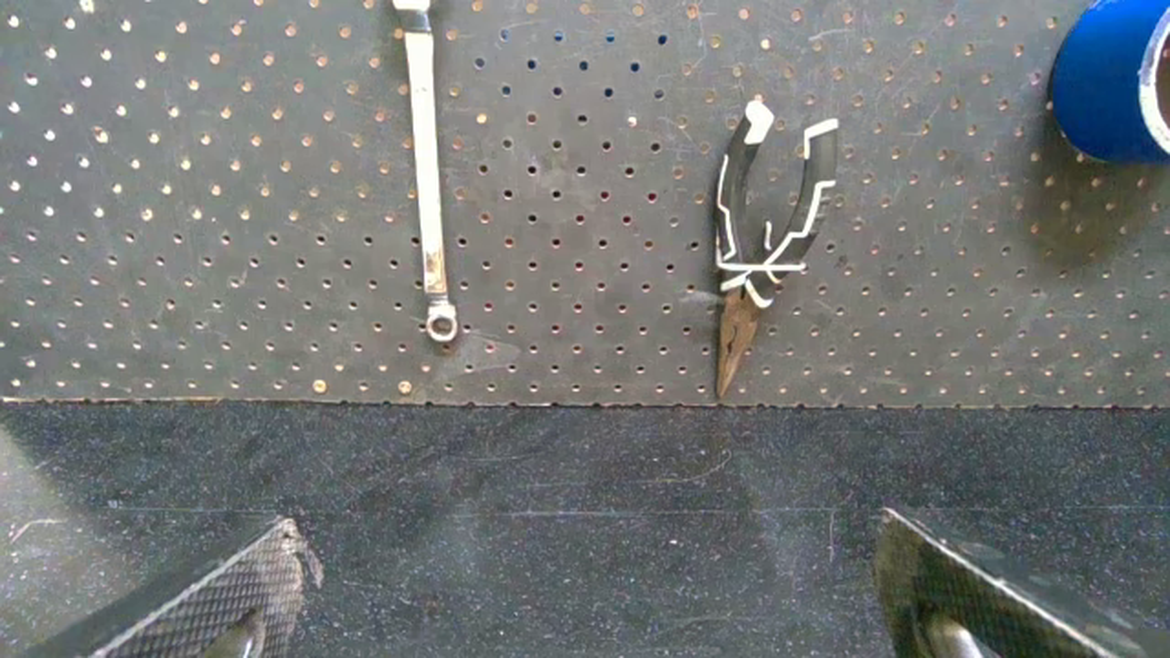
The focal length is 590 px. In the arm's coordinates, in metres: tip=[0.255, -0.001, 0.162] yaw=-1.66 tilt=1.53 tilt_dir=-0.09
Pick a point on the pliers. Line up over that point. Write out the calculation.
Pliers: at (737, 187)
Going straight down, the gripper lands: below the picture
Gap right in the picture: about 0.074 m
Gap up in the picture: about 0.257 m
Picture right, in the arm's axes = (cos(yaw), sin(yaw)) = (cos(-1.66), sin(-1.66)) = (-0.089, -0.996)
Picture up, in the arm's axes = (-sin(yaw), cos(yaw)) = (0.996, -0.089)
Move = gap right * picture right + gap up * picture up = 0.074 * (-0.089, -0.996) + 0.257 * (0.996, -0.089) = (0.249, -0.097) m
Goal = tip + move = (0.255, -0.001) + (0.249, -0.097) = (0.504, -0.098) m
Length of the move = sqrt(0.249^2 + (-0.097)^2) = 0.267 m
Lined up before the move (within 0.02 m)? 0.267 >= 0.02, so no
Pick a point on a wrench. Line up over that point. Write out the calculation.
Wrench: at (423, 167)
Going straight down, the gripper lands: below the picture
Gap right in the picture: about -0.094 m
Gap up in the picture: about 0.241 m
Picture right, in the arm's axes = (cos(yaw), sin(yaw)) = (cos(-1.66), sin(-1.66)) = (-0.089, -0.996)
Picture up, in the arm's axes = (-sin(yaw), cos(yaw)) = (0.996, -0.089)
Move = gap right * picture right + gap up * picture up = -0.094 * (-0.089, -0.996) + 0.241 * (0.996, -0.089) = (0.248, 0.072) m
Goal = tip + move = (0.255, -0.001) + (0.248, 0.072) = (0.503, 0.071) m
Length of the move = sqrt(0.248^2 + 0.072^2) = 0.258 m
Lined up before the move (within 0.02 m)? 0.258 >= 0.02, so no
